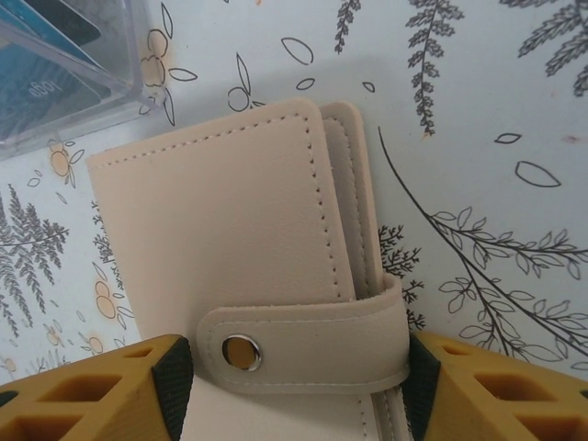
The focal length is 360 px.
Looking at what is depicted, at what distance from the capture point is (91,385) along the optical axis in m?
0.071

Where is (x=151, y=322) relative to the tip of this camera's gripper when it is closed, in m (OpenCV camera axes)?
(-0.042, -0.005, 0.010)

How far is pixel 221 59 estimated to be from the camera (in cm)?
9.8

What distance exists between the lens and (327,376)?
0.261 feet

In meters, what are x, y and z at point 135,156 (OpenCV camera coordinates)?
(-0.040, -0.016, 0.090)

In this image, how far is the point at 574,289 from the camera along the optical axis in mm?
74

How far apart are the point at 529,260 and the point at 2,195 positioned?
205 mm

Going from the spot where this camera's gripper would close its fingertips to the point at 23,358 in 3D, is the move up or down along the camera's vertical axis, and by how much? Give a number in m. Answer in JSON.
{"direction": "down", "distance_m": 0.041}

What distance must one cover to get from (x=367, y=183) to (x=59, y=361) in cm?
18.1

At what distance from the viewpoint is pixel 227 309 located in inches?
3.28

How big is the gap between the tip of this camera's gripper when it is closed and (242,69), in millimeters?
75

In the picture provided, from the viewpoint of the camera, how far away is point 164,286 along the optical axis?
9.6cm

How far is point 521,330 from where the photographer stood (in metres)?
0.080

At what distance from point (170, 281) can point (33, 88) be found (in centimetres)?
7.4

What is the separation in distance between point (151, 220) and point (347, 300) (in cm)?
5.3

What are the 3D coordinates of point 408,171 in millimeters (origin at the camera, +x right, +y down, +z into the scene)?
(26, -11, 83)

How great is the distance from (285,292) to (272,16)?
2.64 inches

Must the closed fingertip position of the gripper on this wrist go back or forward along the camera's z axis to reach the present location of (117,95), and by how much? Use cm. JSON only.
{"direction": "forward", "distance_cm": 2.2}

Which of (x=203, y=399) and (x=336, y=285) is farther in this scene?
(x=203, y=399)

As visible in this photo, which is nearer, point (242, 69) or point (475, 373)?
point (475, 373)

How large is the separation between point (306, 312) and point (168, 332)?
4.6cm

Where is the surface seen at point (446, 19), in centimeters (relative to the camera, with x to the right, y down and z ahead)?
(3.1, -4.1, 7.3)

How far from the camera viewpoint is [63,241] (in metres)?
0.151

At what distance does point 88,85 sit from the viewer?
0.364ft

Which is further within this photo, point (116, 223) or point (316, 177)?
point (116, 223)
